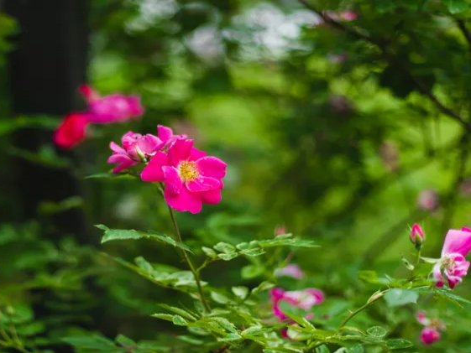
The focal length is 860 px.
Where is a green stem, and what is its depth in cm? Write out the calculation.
Position in the image: (190, 262)
Edges: (168, 205), (208, 311)
Apparent size = sqrt((208 - 168)^2 + (311 - 205)^2) = 113 px
Physical size ≈ 8.3 cm
Distance from the camera = focal length * physical size / apparent size = 860 * 8.3 / 113 = 63.2 cm
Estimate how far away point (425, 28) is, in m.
0.734
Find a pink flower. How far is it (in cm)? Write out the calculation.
Position in the image: (186, 176)
Edges: (150, 159), (220, 192)
Apparent size = sqrt((220 - 150)^2 + (192 - 159)^2) = 77 px
Physical size ≈ 5.5 cm
Distance from the camera = focal length * physical size / apparent size = 860 * 5.5 / 77 = 61.4 cm
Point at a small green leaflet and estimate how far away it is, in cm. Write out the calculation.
Position in the image: (138, 236)
Edges: (95, 226), (192, 251)
Apparent size = sqrt((192 - 95)^2 + (251 - 226)^2) = 100 px
Physical size ≈ 6.7 cm
Distance from the camera = focal length * physical size / apparent size = 860 * 6.7 / 100 = 57.6 cm
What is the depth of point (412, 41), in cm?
74.7
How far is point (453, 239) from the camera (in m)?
0.606
